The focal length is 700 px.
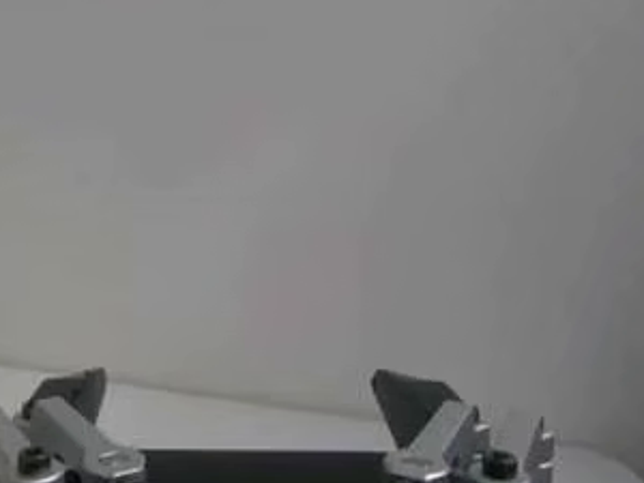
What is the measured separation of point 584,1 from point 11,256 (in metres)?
0.497

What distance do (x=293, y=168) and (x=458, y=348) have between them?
0.639ft

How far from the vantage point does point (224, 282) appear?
57.4 cm

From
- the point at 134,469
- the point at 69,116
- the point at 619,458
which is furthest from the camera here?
the point at 619,458

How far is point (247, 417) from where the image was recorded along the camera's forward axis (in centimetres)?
54.4

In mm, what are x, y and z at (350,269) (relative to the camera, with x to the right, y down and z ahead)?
(21, 22, 576)

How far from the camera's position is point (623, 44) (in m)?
0.561

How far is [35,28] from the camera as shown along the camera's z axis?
0.546 meters

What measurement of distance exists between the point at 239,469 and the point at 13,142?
0.480 meters

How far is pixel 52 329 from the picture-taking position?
573 millimetres

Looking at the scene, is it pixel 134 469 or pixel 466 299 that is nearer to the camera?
pixel 134 469

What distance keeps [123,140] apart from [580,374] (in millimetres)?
409

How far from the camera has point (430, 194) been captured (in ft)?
1.873

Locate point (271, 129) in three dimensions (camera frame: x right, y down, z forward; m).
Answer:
(-0.042, -0.089, 0.561)

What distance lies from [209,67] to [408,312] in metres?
0.253

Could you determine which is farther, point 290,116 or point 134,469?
point 290,116

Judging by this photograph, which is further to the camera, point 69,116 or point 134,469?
point 69,116

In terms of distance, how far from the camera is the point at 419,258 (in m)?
0.577

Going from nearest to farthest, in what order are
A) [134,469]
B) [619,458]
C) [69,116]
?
1. [134,469]
2. [69,116]
3. [619,458]

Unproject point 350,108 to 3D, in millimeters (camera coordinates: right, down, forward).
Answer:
(21, -105, 561)

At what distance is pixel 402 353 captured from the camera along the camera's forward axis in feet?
1.921

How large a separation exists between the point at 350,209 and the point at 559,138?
166 mm

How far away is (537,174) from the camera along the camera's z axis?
57.1cm
